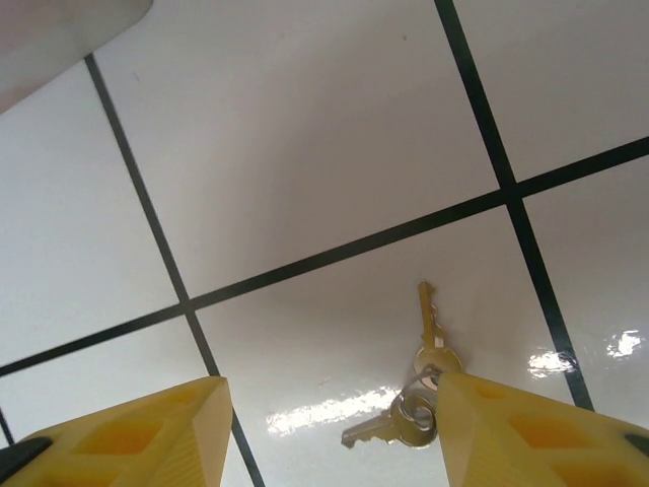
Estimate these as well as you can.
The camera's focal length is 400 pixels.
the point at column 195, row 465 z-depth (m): 0.071
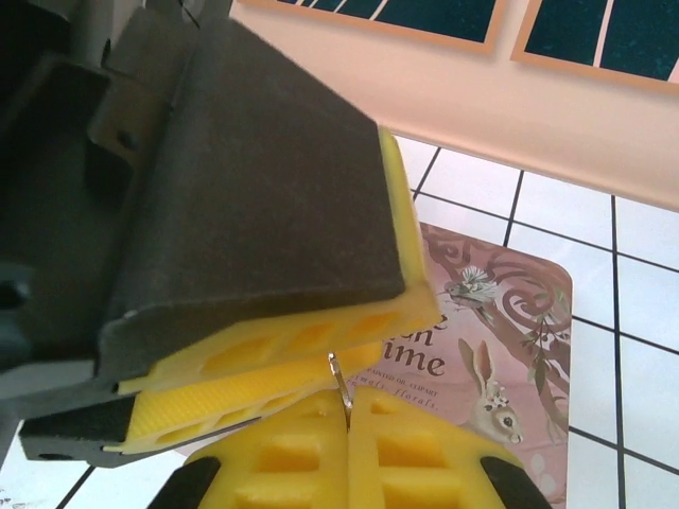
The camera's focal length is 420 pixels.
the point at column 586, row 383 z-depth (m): 0.304
